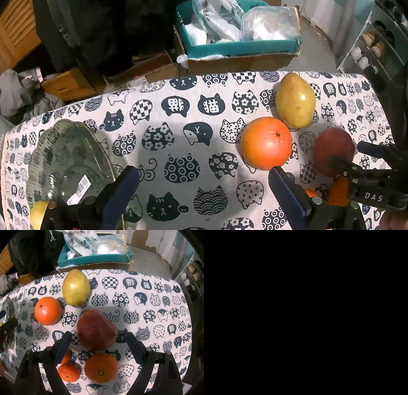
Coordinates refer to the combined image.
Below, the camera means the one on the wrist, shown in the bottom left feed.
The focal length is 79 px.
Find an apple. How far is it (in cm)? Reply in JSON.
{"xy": [97, 330], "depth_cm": 10.5}
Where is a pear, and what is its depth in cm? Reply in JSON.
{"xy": [76, 287], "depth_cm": 13.7}
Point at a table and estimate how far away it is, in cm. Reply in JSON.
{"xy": [146, 319], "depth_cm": 17.1}
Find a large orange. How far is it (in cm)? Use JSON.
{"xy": [101, 367], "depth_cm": 10.2}
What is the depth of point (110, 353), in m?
0.153
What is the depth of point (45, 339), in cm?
15.8
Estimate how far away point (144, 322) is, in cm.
16.9
